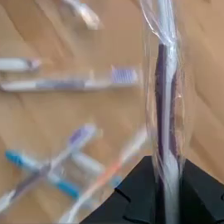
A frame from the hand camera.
the depth at the spot at (14,203) in meters?
0.326
is the camera less than 0.5 metres away from the spot at (192,114)
Yes.
How far does the spot at (194,143) lie from the point of view of this shot in meters?
0.291
how far away is the spot at (49,97) from the camera in this shot
In meters, please.
0.346
Is the distance from the camera to the spot at (211,105) greater than the distance to the spot at (72,75)?
No.
